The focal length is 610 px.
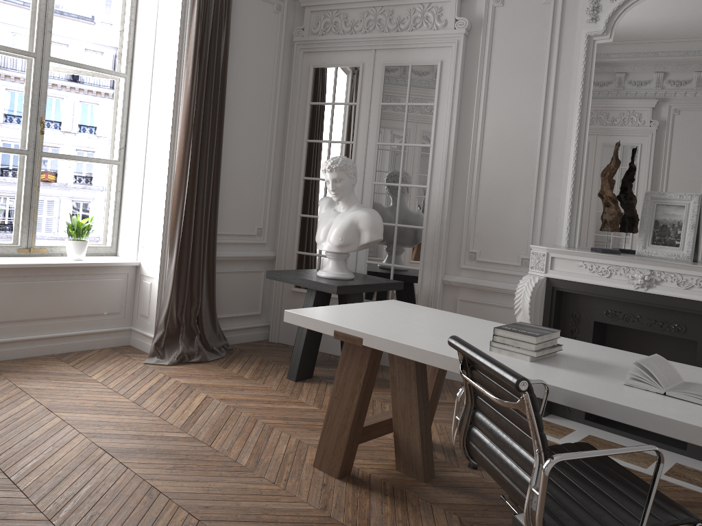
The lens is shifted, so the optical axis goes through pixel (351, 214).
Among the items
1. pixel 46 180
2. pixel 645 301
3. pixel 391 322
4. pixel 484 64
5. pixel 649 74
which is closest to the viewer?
pixel 391 322

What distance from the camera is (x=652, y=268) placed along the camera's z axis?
363cm

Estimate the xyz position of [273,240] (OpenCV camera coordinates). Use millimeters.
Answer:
(-710, 248, 5579)

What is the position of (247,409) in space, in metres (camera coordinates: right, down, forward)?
(-0.64, 1.20, 3.73)

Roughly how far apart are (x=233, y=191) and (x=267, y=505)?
120 inches

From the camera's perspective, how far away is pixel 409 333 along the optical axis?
278 centimetres

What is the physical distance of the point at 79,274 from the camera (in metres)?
4.62

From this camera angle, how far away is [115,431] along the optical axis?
3226 mm

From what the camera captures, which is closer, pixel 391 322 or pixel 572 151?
pixel 391 322

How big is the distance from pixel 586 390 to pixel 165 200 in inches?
139

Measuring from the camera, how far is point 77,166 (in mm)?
7570

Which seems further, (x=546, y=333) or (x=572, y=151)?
(x=572, y=151)

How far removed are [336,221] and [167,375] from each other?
1621mm

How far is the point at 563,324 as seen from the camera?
4112 millimetres

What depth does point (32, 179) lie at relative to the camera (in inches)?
182

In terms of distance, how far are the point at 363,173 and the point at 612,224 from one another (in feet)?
6.65

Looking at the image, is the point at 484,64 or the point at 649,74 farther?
the point at 484,64

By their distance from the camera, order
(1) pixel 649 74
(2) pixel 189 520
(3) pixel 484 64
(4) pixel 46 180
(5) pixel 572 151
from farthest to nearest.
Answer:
(4) pixel 46 180
(3) pixel 484 64
(5) pixel 572 151
(1) pixel 649 74
(2) pixel 189 520

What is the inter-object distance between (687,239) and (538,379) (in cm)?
220

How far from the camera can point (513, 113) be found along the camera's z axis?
4645 millimetres

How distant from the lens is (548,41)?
454cm

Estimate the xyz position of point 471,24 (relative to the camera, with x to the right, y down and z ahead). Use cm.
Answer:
(95, -150, 480)

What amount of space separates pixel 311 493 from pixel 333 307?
0.94m
